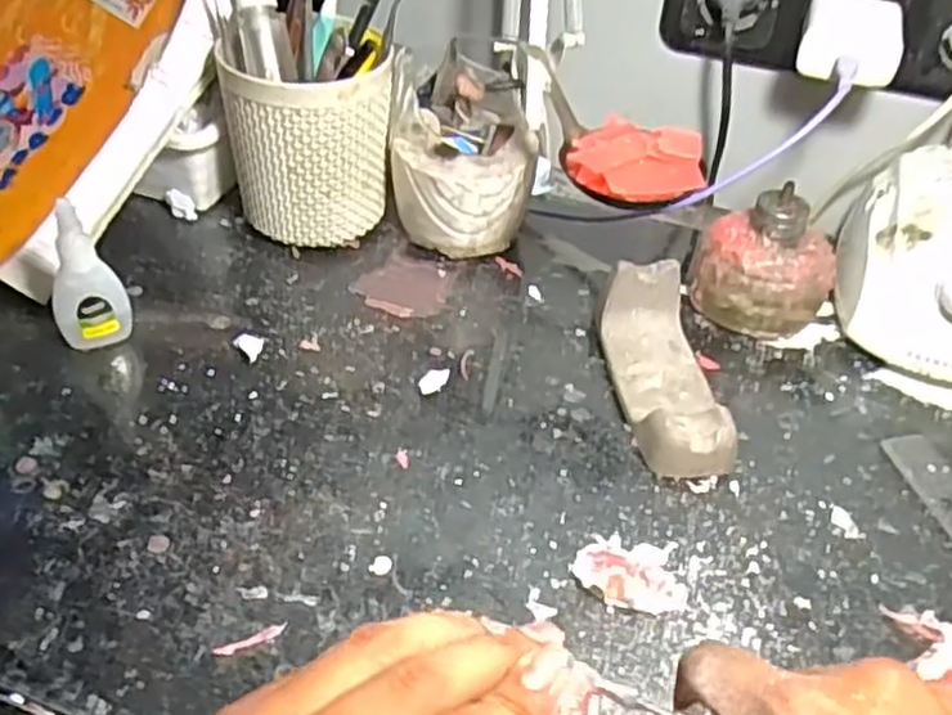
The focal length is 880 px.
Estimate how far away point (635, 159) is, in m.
0.42
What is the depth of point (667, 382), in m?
0.43
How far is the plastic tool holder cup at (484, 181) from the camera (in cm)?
53.3
